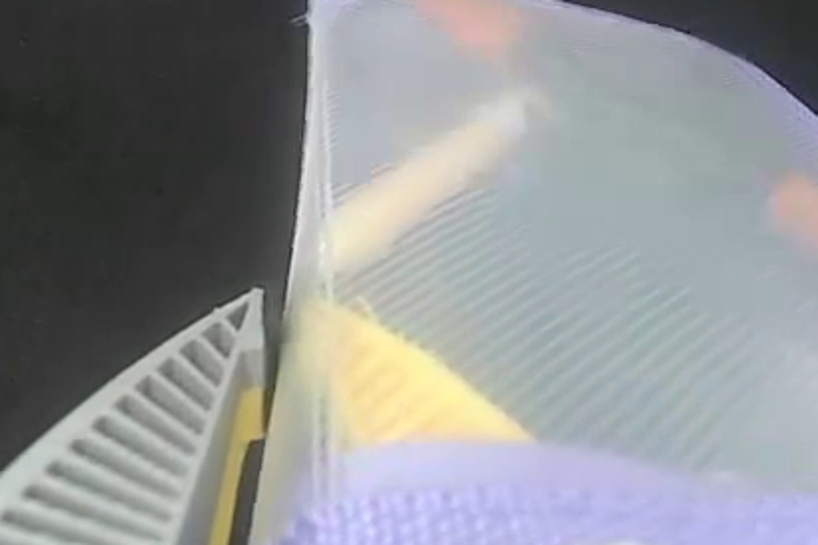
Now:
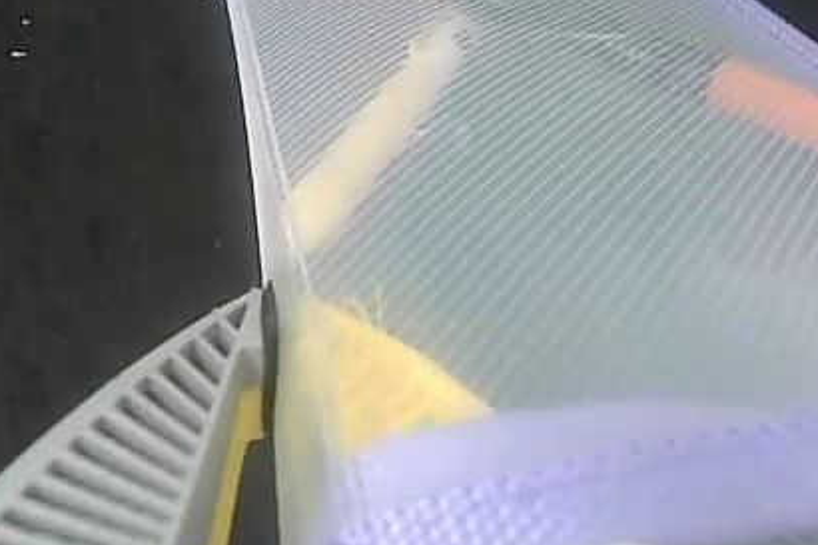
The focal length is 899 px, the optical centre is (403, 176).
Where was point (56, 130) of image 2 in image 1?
hidden
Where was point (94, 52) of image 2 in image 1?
hidden
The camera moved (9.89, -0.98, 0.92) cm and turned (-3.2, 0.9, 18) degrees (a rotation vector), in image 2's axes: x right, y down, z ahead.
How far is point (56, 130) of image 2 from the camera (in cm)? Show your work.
Match in image 1: hidden, so can't triangulate
Depth by eye: about 27.3 cm
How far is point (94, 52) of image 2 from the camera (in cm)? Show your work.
Match in image 1: hidden, so can't triangulate
Depth by eye: about 27.3 cm
